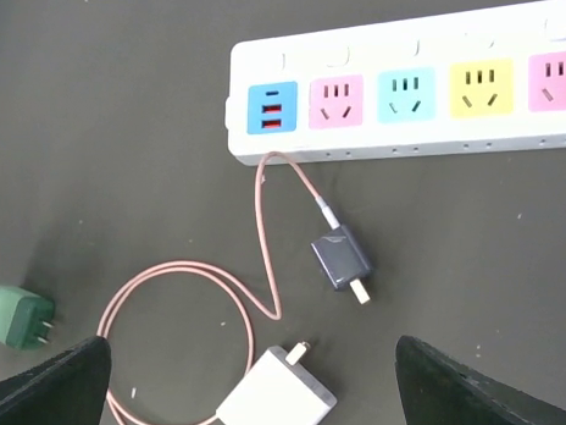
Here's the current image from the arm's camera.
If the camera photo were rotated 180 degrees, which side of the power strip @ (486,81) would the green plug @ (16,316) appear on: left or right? Right.
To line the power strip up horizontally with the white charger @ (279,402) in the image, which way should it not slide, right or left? Right.
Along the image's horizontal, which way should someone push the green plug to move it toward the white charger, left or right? Right.
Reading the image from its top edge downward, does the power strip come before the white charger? Yes.
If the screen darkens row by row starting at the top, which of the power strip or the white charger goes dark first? The power strip.
